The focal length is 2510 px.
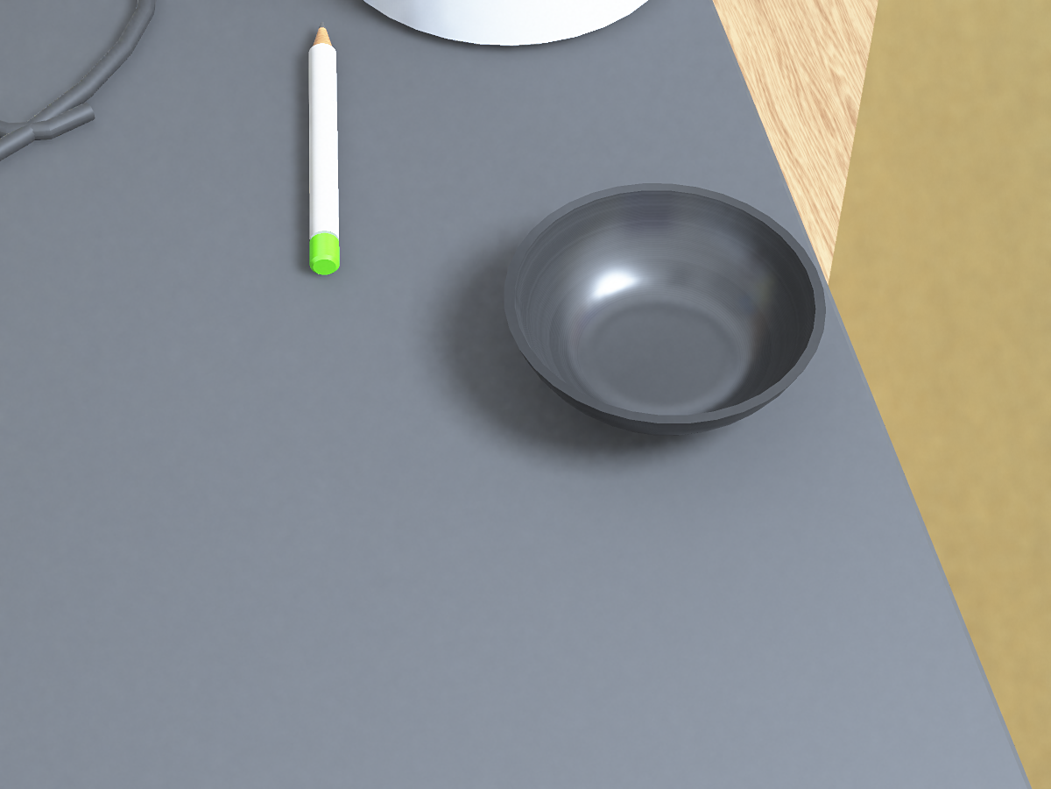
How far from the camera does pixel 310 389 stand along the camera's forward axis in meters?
0.738

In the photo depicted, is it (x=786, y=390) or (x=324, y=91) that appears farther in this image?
(x=324, y=91)

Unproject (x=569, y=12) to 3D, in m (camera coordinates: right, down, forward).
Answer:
(0.014, -0.125, 0.824)

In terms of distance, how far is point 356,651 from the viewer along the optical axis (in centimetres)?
68.0

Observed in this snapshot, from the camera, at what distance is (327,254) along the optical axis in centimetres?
76.1

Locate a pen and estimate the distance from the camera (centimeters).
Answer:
[323,156], 78.7 centimeters

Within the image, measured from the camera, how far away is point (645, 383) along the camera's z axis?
0.738m

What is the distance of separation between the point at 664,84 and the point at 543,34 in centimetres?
4.3

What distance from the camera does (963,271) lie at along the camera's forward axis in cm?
132.2

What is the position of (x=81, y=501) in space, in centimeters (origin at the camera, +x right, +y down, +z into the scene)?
(-12.6, 3.0, 71.0)

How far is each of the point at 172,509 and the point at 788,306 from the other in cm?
18.9

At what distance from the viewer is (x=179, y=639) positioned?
68.1 centimetres

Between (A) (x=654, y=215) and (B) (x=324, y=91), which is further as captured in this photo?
(B) (x=324, y=91)

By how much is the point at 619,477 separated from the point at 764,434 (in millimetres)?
46

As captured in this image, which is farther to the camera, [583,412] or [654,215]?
[654,215]

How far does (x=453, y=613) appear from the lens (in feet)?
2.260

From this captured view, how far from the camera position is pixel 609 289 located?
0.758 m

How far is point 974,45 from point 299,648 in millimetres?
687
